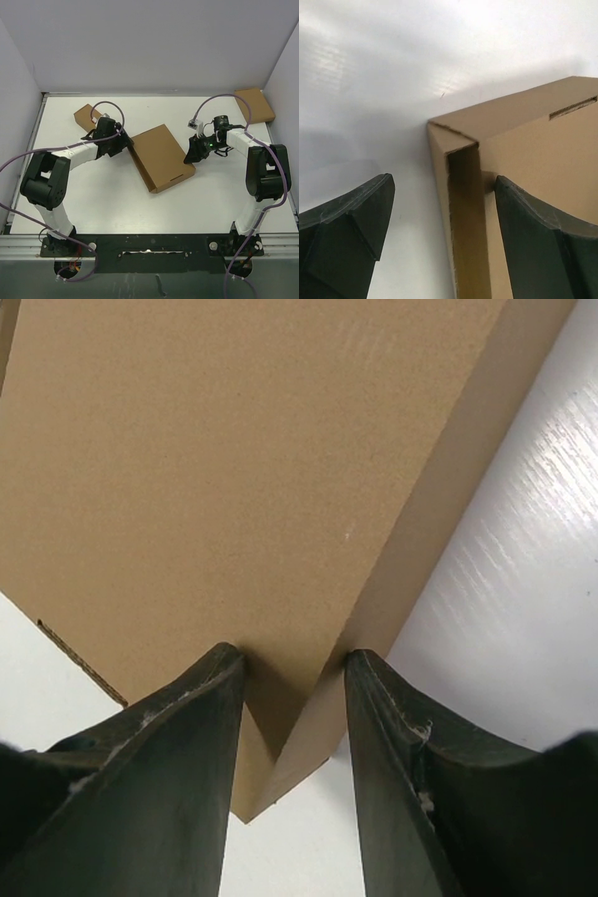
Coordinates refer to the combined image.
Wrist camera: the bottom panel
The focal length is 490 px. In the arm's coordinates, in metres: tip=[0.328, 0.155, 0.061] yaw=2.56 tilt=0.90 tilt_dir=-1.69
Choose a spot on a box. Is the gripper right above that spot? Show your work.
Box: pixel (232, 461)
Where the gripper would land: (295, 655)
Offset right in the image ≈ -0.018 m
Offset up in the image ≈ 0.058 m
Image right, in the arm's axes = (cos(yaw), sin(yaw)) = (cos(2.56), sin(2.56)) = (-0.836, 0.549)
Image up, in the arm's axes = (-sin(yaw), cos(yaw)) = (-0.549, -0.836)
Move = offset right * image right + offset up * image up = -0.018 * (-0.836, 0.549) + 0.058 * (-0.549, -0.836) = (-0.017, -0.058) m
Goal = tip + move = (0.328, 0.155) + (-0.017, -0.058) = (0.311, 0.097) m
Distance to move = sqrt((-0.017)^2 + (-0.058)^2) = 0.060 m
Lined up (within 0.02 m)? 0.060 >= 0.02, so no
